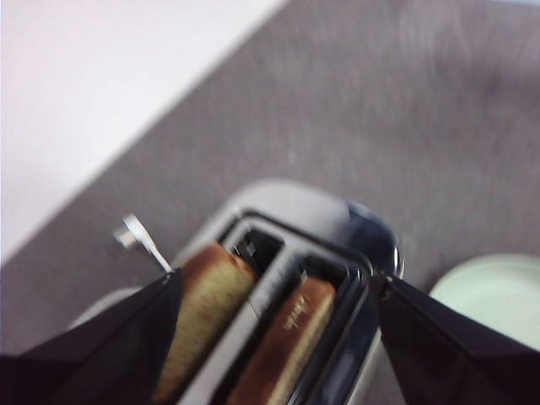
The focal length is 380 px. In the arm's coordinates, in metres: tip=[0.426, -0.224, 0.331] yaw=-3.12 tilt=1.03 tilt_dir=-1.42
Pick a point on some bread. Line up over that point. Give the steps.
Bread: pixel (271, 375)
Where the gripper would land: (323, 376)
Error right in the image ≈ -0.029 m
Error up in the image ≈ -0.001 m
Image right, in the arm's axes = (cos(yaw), sin(yaw)) = (cos(-3.12), sin(-3.12)) = (-1.000, -0.022)
Image up, in the arm's axes = (-sin(yaw), cos(yaw)) = (0.022, -1.000)
Move = error right * image right + error up * image up = -0.029 * (-1.000, -0.022) + (-0.001) * (0.022, -1.000) = (0.029, 0.002) m
New position = tip + move = (0.426, -0.224) + (0.029, 0.002) = (0.455, -0.222) m
Distance to move = sqrt(0.029^2 + 0.002^2) = 0.029 m
Lined up already (within 0.02 m)? 0.029 >= 0.02, so no
